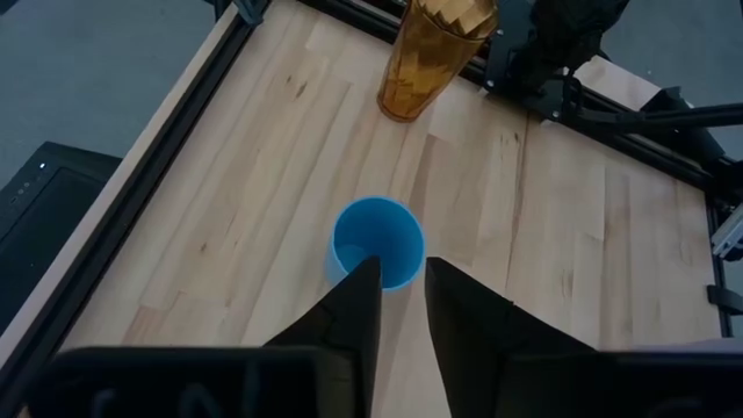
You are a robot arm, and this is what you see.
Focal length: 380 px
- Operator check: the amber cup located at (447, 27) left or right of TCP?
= right
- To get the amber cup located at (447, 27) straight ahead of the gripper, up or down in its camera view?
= up
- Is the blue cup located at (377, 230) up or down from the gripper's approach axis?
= down
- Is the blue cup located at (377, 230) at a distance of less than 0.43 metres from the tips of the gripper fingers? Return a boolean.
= true
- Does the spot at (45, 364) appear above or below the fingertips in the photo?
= below
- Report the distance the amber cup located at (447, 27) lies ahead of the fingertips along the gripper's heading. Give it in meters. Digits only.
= 0.288
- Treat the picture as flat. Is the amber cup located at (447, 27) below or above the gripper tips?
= above
